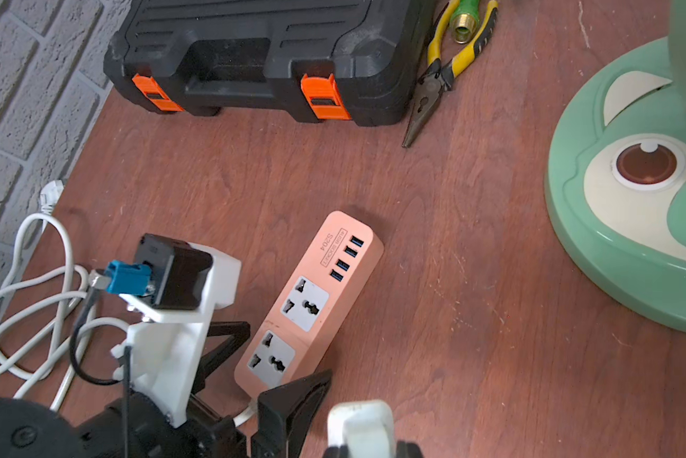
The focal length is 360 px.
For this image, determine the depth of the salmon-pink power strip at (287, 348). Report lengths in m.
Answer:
about 0.289 metres
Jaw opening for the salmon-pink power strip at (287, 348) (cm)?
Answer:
about 5.5 centimetres
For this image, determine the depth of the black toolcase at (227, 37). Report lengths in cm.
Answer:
about 37.0 centimetres
